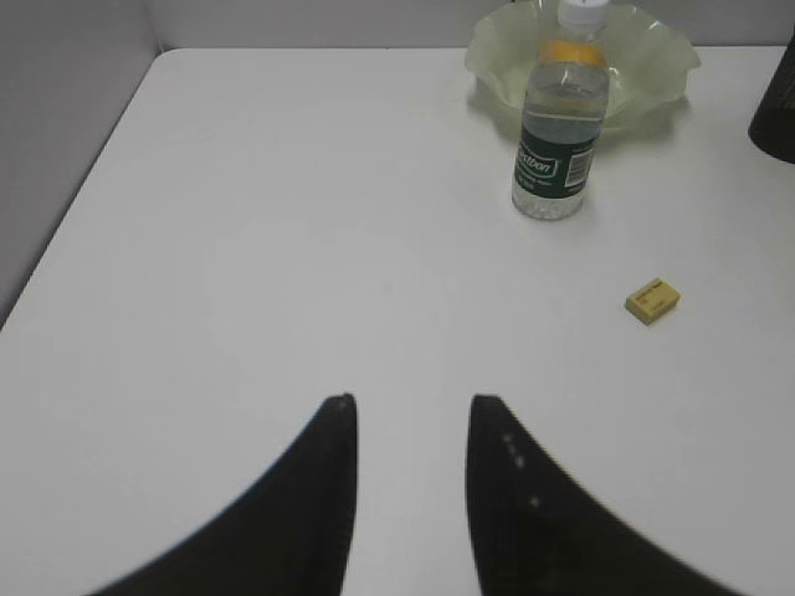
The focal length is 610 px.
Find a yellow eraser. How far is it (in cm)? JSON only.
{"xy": [655, 298], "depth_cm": 43.1}
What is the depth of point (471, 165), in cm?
55.0
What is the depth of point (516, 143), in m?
0.571
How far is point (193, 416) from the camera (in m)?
0.386
